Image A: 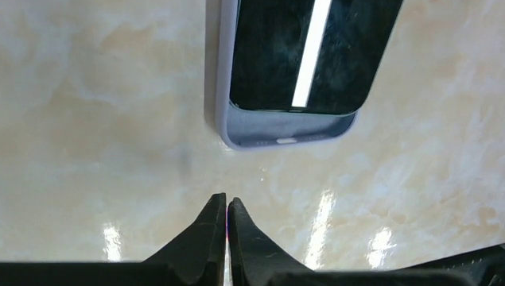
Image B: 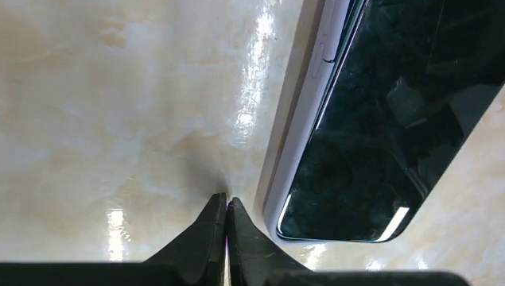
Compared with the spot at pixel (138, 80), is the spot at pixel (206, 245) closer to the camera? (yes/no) Yes.
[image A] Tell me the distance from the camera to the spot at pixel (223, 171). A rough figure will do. Around 18 centimeters.
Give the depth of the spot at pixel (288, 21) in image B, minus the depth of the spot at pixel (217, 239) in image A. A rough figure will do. 3 centimeters.
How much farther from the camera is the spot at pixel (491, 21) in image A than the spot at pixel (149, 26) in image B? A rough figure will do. 10 centimeters.
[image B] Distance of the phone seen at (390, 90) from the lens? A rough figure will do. Around 13 centimeters.
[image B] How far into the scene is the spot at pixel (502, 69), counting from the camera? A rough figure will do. Around 14 centimeters.
